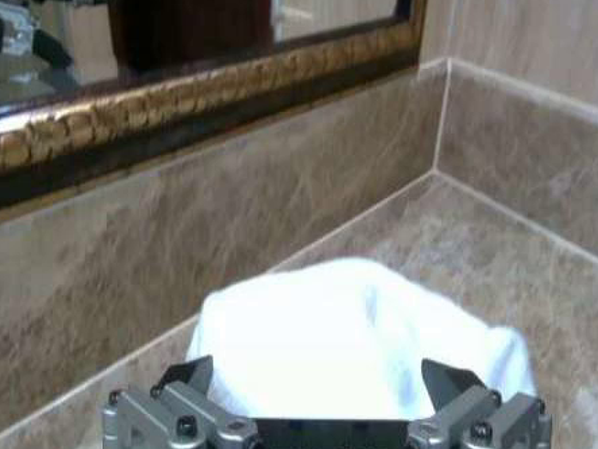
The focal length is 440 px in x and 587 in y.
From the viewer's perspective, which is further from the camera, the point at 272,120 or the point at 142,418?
the point at 272,120

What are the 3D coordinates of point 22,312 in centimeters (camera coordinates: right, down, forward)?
(-19.2, 4.5, 29.9)

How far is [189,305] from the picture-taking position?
1.320ft

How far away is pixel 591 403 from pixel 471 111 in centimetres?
30.5

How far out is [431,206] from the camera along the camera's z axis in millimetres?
565

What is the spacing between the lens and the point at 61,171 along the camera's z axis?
0.943 ft

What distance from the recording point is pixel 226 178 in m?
0.39

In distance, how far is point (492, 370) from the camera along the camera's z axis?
0.30 meters

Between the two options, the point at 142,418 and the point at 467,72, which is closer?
the point at 142,418

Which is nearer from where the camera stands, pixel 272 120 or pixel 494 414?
pixel 494 414

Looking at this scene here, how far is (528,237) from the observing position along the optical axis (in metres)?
0.53

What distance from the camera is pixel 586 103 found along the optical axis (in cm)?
48.5

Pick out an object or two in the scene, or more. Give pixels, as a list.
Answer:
- towel (344, 333)

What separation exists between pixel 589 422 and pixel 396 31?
325mm

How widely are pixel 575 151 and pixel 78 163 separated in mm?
500

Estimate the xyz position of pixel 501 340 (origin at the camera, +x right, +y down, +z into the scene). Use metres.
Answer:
(0.140, 0.061, 0.307)

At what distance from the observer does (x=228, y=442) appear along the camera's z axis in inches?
4.64

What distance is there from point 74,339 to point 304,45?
26.4cm
